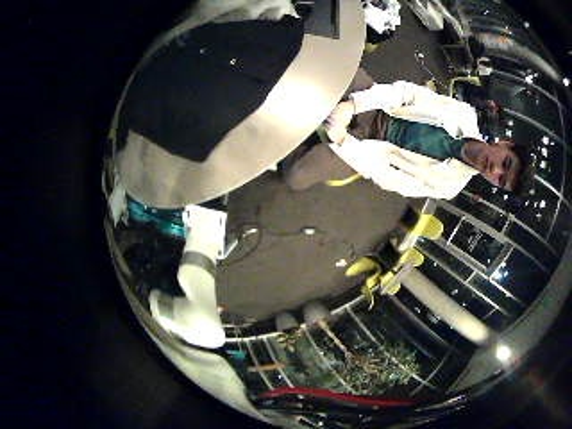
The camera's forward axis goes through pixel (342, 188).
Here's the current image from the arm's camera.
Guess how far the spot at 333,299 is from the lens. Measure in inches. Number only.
101.8

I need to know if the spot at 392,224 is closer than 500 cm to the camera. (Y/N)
Y

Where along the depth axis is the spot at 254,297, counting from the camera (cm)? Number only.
134.9

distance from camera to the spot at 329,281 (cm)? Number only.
210.4

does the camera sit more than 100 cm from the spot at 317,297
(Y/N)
Y

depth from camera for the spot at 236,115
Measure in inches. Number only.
7.6

